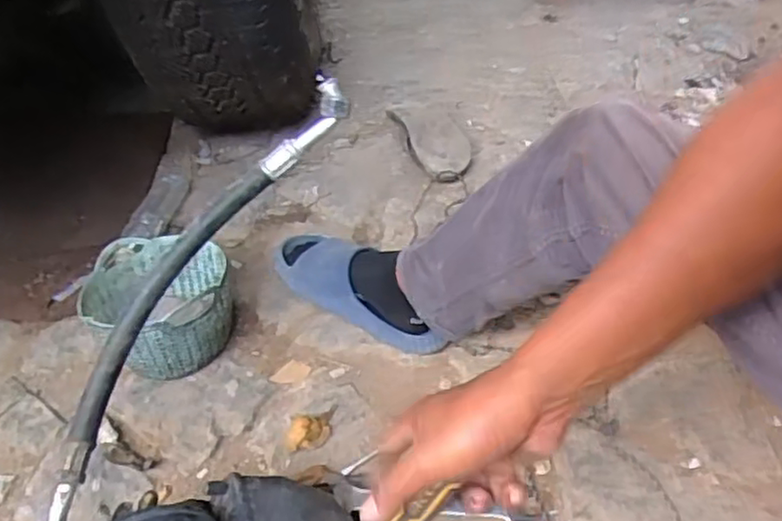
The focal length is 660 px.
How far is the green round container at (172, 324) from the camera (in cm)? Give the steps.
Opposite edges: (76, 305), (234, 305)
Actual size ≈ 22.5 cm
Size in pixels = 234 − 76 = 158 px
Distance from the camera = focal length × actual size ÷ size in pixels = 660 × 22.5 ÷ 158 = 94.0 cm
